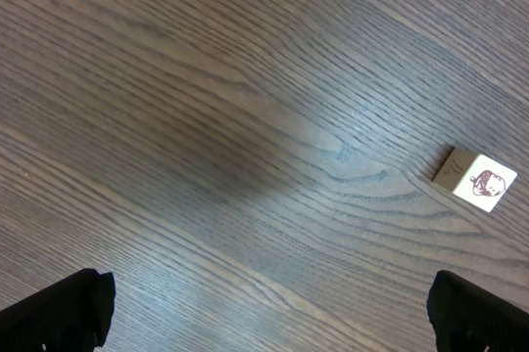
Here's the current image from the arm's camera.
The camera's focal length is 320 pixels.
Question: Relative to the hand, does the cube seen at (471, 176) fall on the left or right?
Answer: Right.

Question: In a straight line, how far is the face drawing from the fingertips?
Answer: 19.0cm.

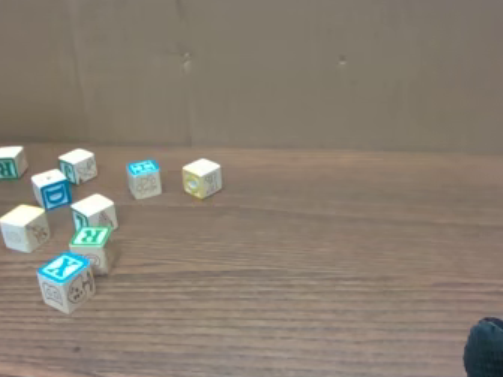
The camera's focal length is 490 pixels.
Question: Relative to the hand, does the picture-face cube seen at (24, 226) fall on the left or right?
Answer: Left.

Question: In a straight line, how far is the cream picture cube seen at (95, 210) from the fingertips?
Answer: 38.0cm.

